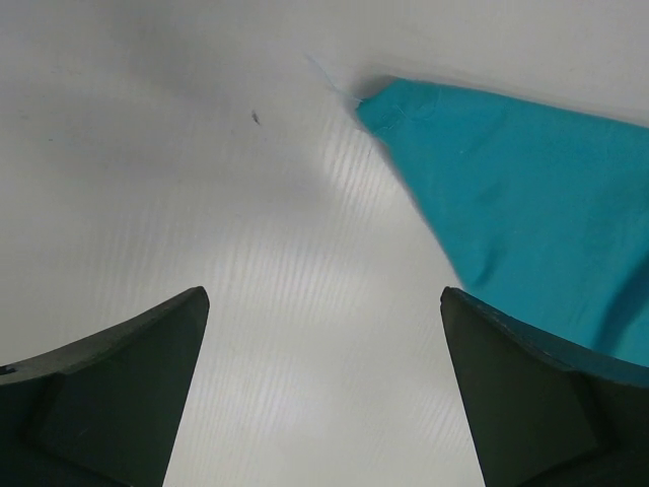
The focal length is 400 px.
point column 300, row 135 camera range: 0.205 metres.
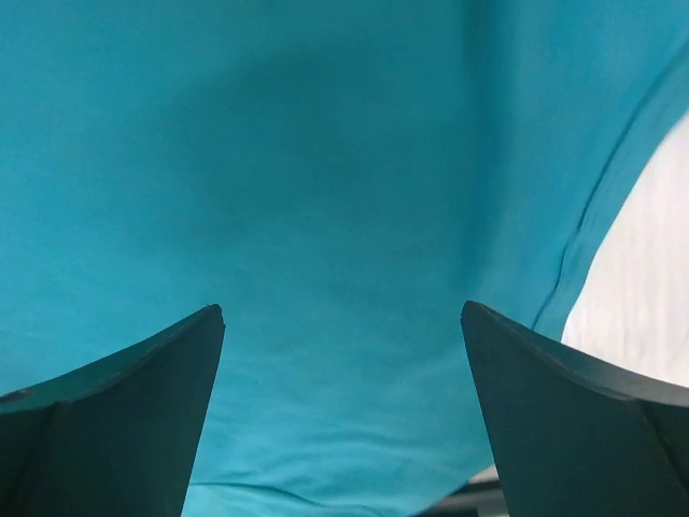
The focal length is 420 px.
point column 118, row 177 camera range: 0.175 metres.
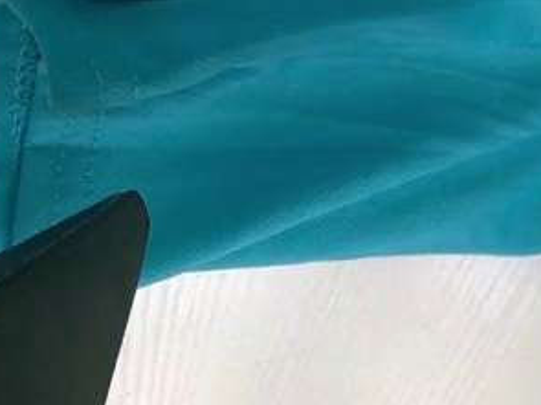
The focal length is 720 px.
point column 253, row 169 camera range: 0.185 metres.
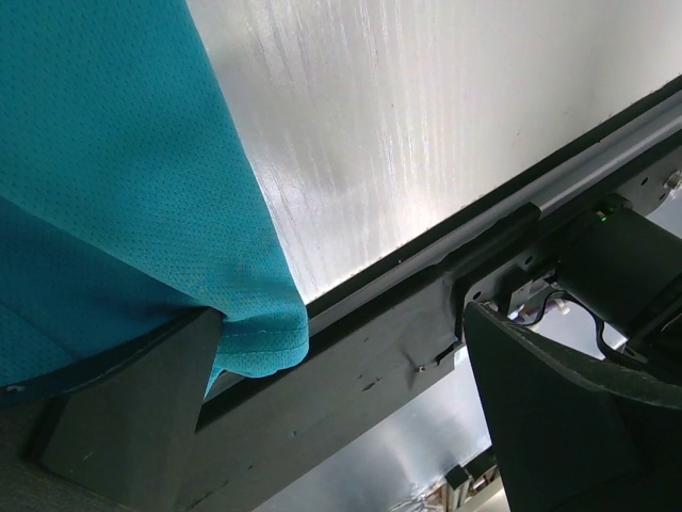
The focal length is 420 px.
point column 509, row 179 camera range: 0.200 metres.
